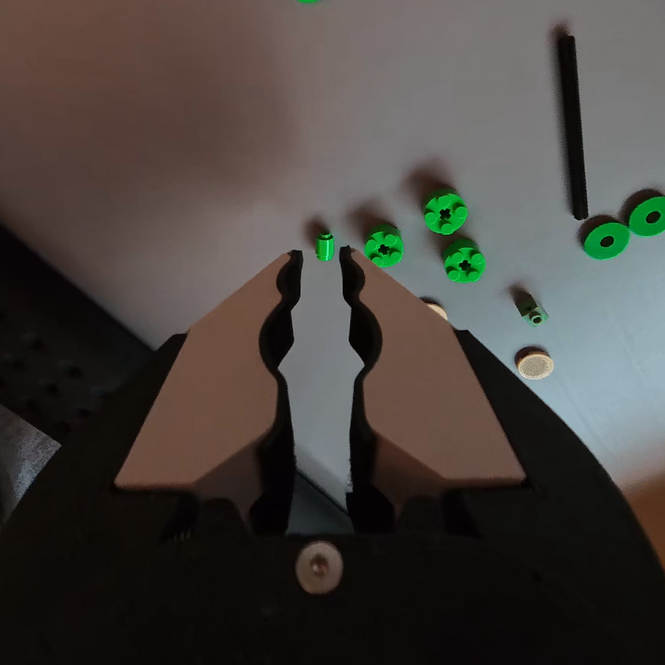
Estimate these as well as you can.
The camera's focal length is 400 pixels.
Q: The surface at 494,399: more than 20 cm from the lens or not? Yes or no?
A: no
